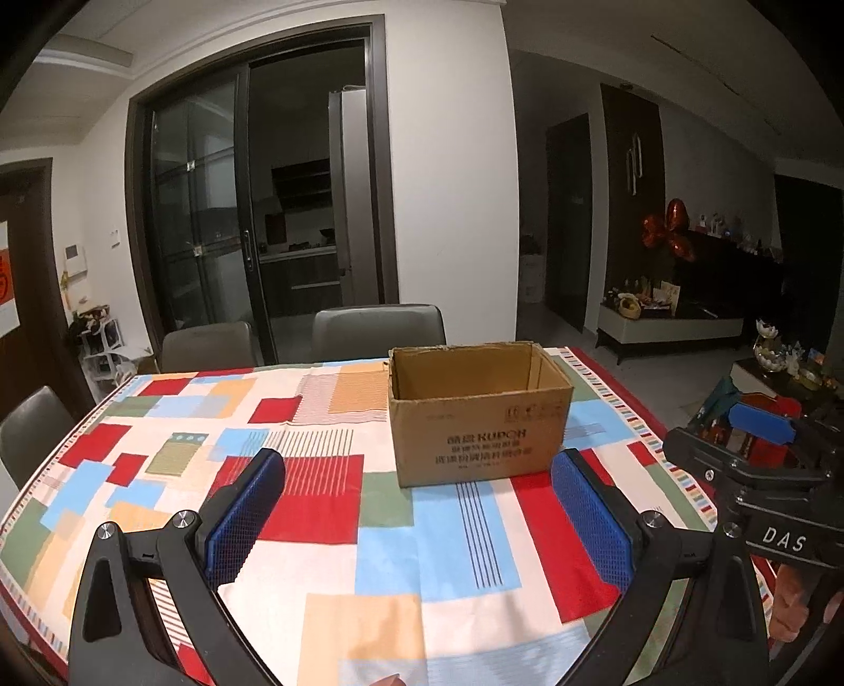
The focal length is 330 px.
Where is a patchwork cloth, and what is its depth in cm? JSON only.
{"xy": [364, 580], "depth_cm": 30.4}
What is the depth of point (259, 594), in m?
0.269
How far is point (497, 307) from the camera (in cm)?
159.7
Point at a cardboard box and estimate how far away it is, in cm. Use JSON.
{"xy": [473, 413], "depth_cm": 37.8}
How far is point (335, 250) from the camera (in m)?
3.200
